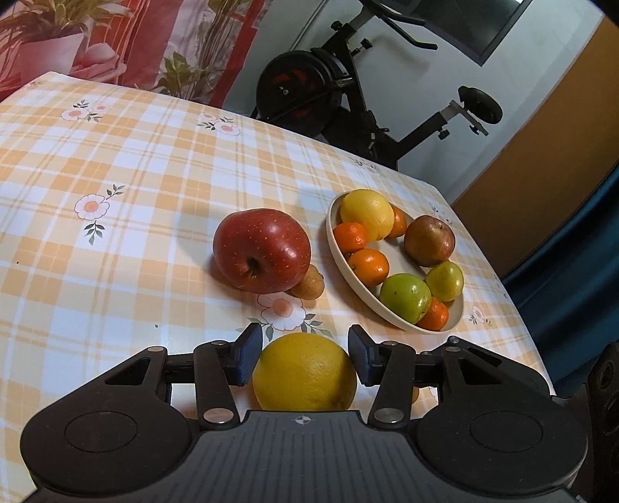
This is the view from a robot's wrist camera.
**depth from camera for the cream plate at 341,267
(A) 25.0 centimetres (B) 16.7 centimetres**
A

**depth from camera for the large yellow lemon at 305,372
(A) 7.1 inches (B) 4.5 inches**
B

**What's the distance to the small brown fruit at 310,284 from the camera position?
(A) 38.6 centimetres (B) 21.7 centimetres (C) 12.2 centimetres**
B

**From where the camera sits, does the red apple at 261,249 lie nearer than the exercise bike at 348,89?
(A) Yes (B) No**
A

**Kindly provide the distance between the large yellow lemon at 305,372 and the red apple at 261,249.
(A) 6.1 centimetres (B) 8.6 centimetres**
B

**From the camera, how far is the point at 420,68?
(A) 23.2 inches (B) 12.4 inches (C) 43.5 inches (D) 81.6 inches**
C

